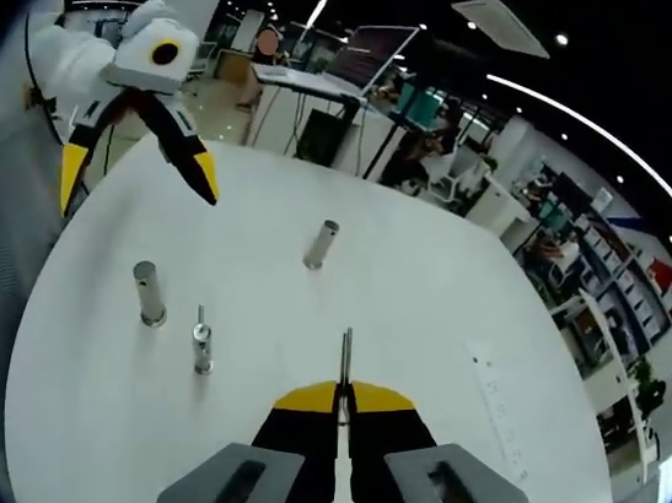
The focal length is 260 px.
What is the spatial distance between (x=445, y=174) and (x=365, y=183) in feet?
6.330

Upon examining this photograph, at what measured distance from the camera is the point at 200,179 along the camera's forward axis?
193 mm

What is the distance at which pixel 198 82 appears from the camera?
3422mm

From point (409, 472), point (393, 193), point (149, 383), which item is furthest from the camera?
point (393, 193)

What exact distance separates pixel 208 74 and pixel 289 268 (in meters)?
5.398

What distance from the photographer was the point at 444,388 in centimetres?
27.2

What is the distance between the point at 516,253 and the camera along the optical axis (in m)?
3.502

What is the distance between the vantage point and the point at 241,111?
2.988 meters

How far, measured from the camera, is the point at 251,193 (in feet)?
1.297

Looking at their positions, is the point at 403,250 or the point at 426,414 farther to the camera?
the point at 403,250

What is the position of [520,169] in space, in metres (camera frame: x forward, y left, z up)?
(4.426, -4.014, 1.852)

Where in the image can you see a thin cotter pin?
(345,358)

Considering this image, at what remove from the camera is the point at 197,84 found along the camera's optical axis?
335.5cm

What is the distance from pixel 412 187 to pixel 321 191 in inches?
88.61

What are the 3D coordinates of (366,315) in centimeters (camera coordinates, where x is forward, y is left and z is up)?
(31.0, -3.8, -7.9)

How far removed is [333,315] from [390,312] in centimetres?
8.6

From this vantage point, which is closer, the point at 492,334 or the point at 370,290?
the point at 370,290

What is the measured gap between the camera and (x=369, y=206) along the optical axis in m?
0.534
